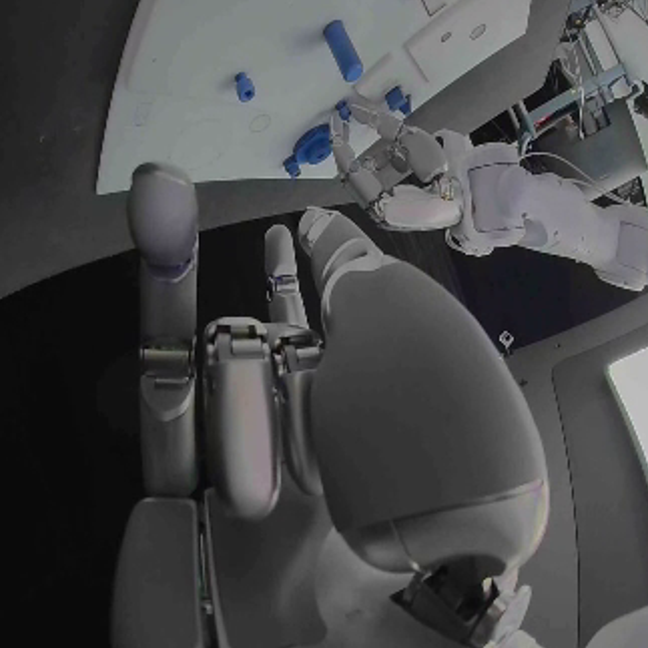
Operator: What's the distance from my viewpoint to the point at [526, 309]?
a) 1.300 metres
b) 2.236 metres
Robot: b
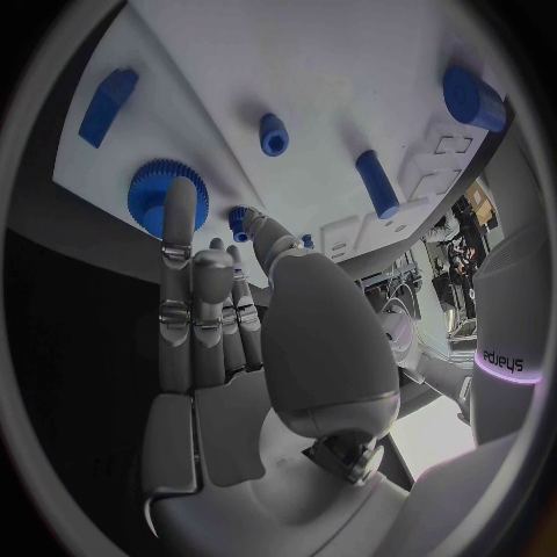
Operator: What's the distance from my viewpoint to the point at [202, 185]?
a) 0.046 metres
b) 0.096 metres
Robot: b
